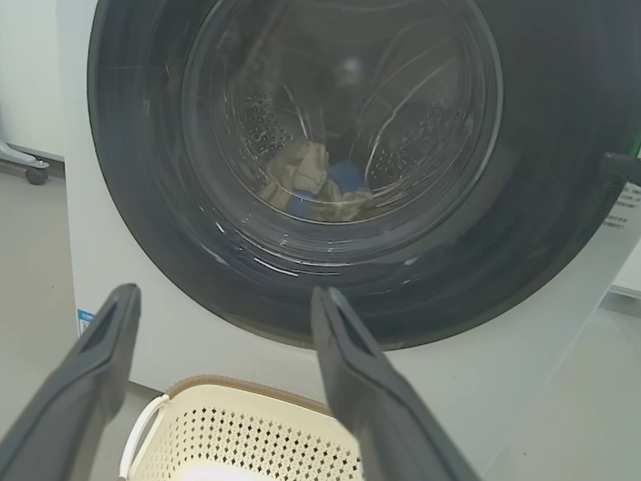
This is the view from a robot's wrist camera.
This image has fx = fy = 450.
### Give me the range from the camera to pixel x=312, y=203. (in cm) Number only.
51.3

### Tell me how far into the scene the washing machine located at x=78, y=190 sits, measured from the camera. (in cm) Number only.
49.2

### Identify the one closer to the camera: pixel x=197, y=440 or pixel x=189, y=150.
pixel x=189, y=150

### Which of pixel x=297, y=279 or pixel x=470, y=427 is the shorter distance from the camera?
pixel x=297, y=279

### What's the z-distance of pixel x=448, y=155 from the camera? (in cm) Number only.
44.4

